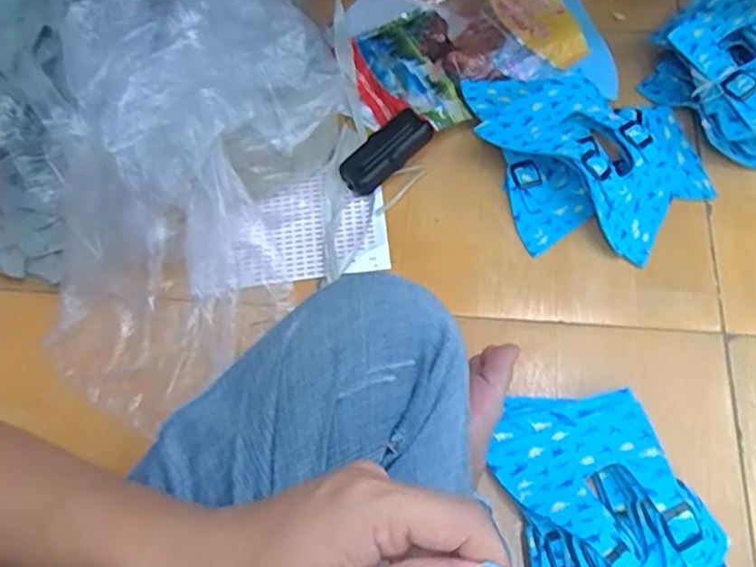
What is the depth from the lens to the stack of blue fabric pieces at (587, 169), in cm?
69.7
